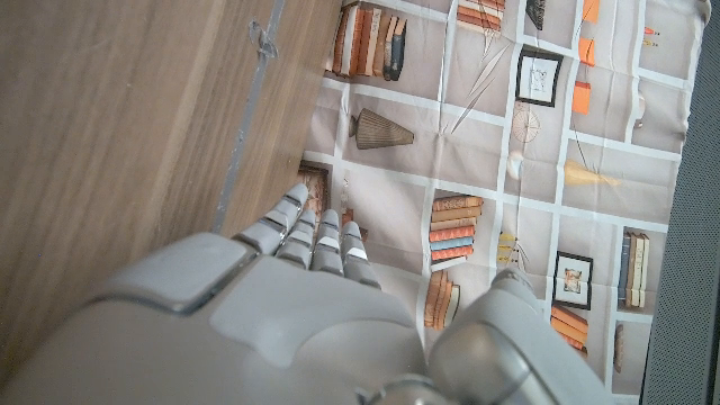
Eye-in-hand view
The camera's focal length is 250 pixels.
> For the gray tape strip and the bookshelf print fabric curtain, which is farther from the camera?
the bookshelf print fabric curtain
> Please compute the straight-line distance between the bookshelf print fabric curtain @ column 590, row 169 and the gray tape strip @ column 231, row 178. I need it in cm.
71.5 centimeters
